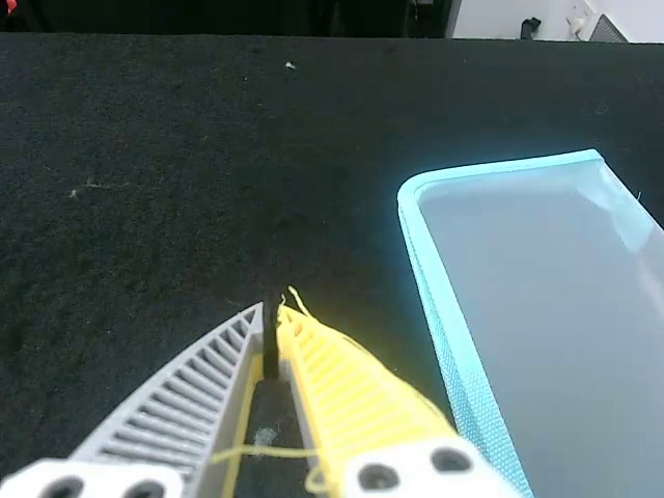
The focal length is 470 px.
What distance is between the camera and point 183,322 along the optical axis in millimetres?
280

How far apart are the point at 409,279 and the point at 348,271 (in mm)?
40

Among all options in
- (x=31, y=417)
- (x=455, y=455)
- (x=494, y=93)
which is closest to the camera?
(x=455, y=455)

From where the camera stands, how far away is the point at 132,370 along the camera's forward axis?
0.850 feet

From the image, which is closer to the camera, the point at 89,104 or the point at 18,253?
the point at 18,253

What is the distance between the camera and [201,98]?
45.4 centimetres

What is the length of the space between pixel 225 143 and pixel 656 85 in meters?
0.450

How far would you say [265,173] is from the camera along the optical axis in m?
0.377

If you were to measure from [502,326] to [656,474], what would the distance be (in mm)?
100

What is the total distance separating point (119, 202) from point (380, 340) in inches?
8.66

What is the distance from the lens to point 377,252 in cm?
32.1

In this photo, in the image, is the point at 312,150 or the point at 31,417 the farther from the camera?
the point at 312,150

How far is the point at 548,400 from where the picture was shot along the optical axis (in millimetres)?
242

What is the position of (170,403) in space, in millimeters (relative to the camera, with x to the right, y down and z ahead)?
(-32, 30, 92)

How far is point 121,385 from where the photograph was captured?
25.3 cm

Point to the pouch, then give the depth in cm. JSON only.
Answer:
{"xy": [540, 312], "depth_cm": 27.6}

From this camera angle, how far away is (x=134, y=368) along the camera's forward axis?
0.259 metres

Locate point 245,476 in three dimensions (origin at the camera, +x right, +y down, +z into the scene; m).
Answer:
(-0.042, 0.112, 0.232)
